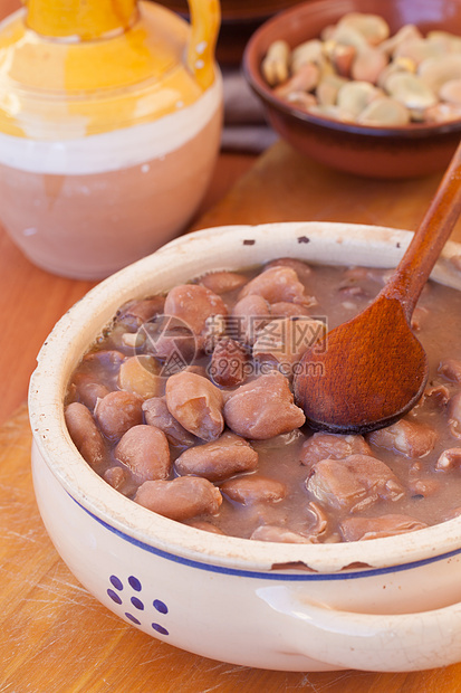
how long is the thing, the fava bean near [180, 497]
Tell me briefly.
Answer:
Best guess, 2.3 cm.
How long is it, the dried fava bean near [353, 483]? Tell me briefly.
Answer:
Estimated 2.7 cm.
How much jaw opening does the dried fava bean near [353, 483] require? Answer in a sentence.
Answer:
That'd be about 1.6 cm.
